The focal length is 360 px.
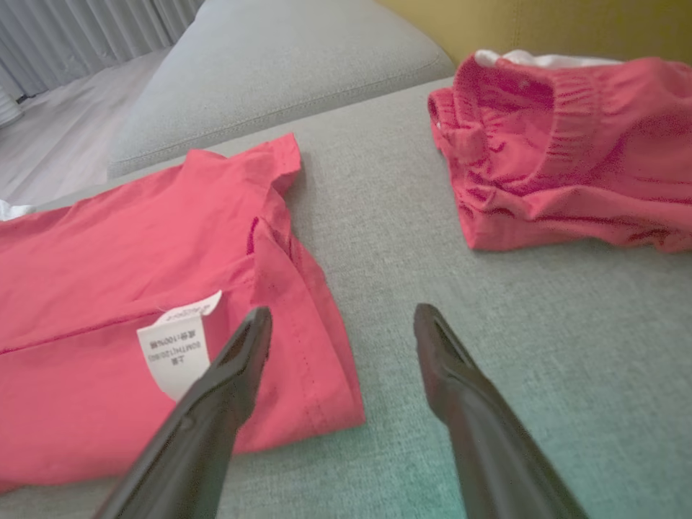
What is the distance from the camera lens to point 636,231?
154mm

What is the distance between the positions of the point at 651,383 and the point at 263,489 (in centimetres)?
14.3

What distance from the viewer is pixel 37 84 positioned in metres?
3.080

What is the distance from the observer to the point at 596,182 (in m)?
0.162

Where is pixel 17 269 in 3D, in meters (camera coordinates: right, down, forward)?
(-0.225, 0.006, 0.232)

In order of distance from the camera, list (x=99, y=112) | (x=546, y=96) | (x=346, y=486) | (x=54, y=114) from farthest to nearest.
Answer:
1. (x=54, y=114)
2. (x=99, y=112)
3. (x=546, y=96)
4. (x=346, y=486)

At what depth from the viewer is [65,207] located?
0.919 feet

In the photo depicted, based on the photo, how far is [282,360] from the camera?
127 mm

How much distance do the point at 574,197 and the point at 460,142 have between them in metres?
0.062

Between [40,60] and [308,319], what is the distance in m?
4.215

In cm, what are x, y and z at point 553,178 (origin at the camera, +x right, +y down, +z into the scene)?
(9.2, -3.6, 16.2)

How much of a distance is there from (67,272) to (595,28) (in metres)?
0.592

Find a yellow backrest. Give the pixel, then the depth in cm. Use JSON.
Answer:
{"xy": [560, 24], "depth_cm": 43.2}

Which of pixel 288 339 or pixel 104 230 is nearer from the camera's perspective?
pixel 288 339

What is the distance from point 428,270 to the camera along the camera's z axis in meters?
0.171

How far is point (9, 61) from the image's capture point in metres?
2.932

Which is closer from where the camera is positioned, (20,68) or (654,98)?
(654,98)

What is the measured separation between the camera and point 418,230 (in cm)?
19.2
